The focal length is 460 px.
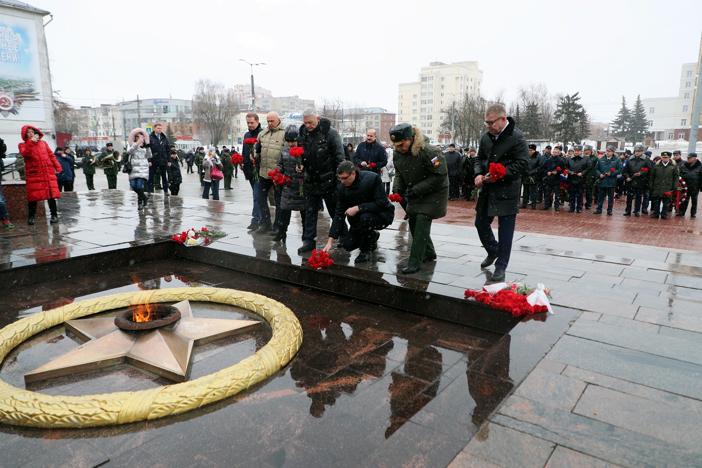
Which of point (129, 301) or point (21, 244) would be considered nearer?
point (129, 301)

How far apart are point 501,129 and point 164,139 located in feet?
33.4

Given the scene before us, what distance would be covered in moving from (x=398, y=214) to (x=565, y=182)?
521 cm

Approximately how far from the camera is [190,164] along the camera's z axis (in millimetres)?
31469

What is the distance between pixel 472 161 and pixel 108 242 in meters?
11.9

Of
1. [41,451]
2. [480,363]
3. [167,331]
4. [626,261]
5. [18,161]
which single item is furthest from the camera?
[18,161]

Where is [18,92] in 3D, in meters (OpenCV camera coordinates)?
(-19.76, -8.40, 27.59)

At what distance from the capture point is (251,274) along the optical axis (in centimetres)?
616

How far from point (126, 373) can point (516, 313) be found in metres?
3.18

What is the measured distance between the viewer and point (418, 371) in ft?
11.3

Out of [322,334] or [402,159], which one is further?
[402,159]

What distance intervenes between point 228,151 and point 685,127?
78.6 m

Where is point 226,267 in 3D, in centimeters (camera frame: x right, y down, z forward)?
(-174, 47, 648)

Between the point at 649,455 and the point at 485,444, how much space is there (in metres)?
0.74

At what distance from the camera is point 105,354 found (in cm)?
361

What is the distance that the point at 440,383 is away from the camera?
3.28 metres

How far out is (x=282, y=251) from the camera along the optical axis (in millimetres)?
6469

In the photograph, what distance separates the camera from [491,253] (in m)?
5.59

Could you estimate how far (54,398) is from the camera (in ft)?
9.55

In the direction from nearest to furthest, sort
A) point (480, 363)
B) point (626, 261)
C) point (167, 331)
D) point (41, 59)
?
point (480, 363) < point (167, 331) < point (626, 261) < point (41, 59)

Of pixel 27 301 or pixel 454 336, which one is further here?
pixel 27 301

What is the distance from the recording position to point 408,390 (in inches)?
125

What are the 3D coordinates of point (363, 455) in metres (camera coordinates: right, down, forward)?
(0.07, 1.17, 2.46)
